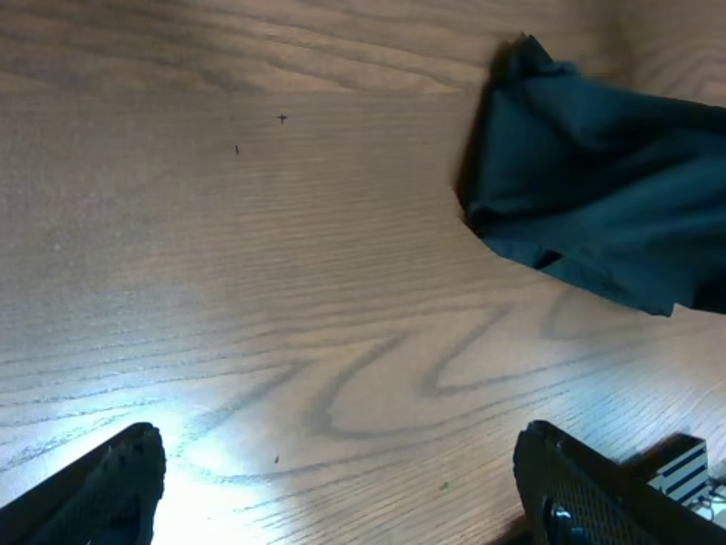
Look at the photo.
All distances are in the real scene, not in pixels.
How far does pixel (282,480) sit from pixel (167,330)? Around 12.8 cm.
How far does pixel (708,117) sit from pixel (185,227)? Around 38.4 cm.
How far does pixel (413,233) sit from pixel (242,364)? Around 15.9 cm.
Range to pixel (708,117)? That's 37.4 cm.
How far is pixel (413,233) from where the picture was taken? It's roughly 37.7 cm from the lens.
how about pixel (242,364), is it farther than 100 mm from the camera Yep.
